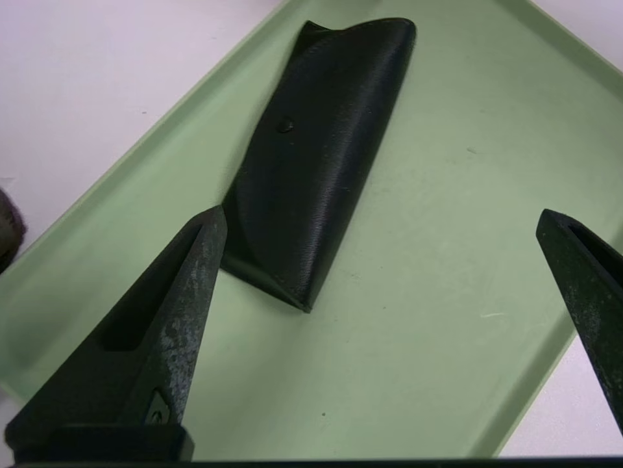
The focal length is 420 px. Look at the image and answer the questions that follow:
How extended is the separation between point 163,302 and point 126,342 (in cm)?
1.0

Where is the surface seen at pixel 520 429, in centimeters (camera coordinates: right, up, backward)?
(12.1, -11.3, -22.9)

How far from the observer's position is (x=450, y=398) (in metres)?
0.232

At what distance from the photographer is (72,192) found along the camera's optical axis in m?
0.261

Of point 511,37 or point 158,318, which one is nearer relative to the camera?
point 158,318

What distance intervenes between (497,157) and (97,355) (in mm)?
254

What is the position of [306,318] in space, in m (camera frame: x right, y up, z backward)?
(-0.002, -0.049, -0.242)

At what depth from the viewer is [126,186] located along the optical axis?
0.259 m

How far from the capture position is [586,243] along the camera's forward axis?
9.9cm

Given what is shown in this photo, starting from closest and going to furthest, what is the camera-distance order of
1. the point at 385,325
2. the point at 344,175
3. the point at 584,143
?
1. the point at 344,175
2. the point at 385,325
3. the point at 584,143

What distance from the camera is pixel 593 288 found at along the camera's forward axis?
0.293 ft

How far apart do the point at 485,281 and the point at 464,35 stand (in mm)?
169

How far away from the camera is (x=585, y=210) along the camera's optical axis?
254 millimetres

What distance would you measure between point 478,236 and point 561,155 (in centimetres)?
8.2

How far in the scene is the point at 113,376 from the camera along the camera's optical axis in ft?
0.230

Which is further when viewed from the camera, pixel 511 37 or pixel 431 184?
pixel 511 37

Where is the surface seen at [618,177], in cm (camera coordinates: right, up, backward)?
(20.4, 3.7, -25.8)

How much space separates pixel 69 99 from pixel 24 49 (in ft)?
0.149

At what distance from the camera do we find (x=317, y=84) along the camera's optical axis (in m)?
0.234

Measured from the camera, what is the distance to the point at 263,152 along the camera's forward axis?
23.1 centimetres

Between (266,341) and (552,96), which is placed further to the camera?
(552,96)

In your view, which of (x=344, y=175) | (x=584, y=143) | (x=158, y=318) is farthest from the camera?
(x=584, y=143)

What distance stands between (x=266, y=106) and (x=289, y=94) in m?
0.017
